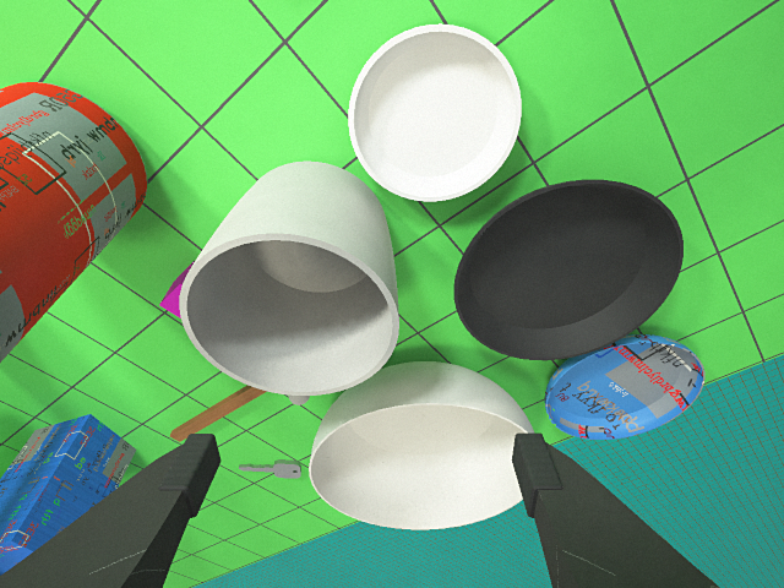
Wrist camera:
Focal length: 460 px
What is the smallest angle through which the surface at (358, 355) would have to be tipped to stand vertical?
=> approximately 2 degrees
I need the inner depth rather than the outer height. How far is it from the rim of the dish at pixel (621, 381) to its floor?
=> approximately 12 millimeters
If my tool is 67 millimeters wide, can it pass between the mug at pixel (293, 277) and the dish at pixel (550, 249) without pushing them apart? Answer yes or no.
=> no
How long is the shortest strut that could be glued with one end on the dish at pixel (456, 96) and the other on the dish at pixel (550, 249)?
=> approximately 14 millimeters
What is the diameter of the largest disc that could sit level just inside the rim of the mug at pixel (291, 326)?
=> approximately 77 millimeters
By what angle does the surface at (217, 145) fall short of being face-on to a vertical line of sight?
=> approximately 0 degrees
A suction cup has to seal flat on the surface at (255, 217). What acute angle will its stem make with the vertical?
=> approximately 88 degrees
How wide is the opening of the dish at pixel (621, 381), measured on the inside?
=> approximately 93 millimeters
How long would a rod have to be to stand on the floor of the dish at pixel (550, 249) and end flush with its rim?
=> approximately 16 millimeters
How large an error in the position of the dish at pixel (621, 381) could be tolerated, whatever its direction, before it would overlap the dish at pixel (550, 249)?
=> approximately 9 millimeters
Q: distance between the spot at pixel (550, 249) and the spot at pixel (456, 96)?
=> approximately 91 millimeters
